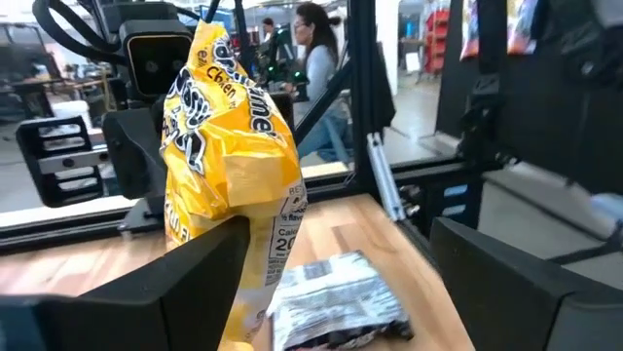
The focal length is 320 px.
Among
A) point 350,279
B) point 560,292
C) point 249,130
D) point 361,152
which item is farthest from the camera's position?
point 361,152

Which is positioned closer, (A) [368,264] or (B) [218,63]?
(B) [218,63]

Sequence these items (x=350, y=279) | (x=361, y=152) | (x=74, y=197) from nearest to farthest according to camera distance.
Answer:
(x=74, y=197), (x=350, y=279), (x=361, y=152)

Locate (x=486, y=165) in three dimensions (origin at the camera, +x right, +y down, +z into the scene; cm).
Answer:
(33.0, -2.5, 60.1)

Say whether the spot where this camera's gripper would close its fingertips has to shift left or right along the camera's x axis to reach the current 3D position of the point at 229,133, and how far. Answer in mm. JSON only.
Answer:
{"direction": "left", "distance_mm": 36}

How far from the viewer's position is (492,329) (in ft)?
0.251

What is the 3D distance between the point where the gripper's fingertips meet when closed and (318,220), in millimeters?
400

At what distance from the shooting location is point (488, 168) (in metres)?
0.602

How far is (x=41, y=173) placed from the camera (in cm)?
19.7

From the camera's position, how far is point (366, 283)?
32.3cm

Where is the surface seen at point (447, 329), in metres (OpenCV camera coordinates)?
(0.128, 0.145, 0.301)

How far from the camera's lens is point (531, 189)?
2384 millimetres

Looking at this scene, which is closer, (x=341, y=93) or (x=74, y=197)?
(x=74, y=197)

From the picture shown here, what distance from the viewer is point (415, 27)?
12.773 ft

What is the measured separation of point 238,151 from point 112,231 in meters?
0.513

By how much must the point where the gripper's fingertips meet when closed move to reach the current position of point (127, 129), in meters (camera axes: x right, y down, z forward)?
(-0.121, -0.048, 0.076)

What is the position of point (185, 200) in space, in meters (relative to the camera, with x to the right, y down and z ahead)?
(-0.043, 0.007, 0.105)

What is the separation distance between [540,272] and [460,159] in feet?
2.039

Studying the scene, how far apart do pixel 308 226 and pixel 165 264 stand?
1.408 feet

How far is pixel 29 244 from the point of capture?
482 mm

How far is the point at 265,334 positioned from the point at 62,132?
243 millimetres

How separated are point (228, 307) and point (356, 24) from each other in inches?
18.51

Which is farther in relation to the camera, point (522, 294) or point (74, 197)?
point (74, 197)

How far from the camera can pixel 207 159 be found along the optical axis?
97 millimetres

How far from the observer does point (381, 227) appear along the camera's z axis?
476 mm

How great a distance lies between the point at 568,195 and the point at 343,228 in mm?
2546

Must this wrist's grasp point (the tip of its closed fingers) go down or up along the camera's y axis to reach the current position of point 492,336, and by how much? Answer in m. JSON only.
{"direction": "down", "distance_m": 0.020}
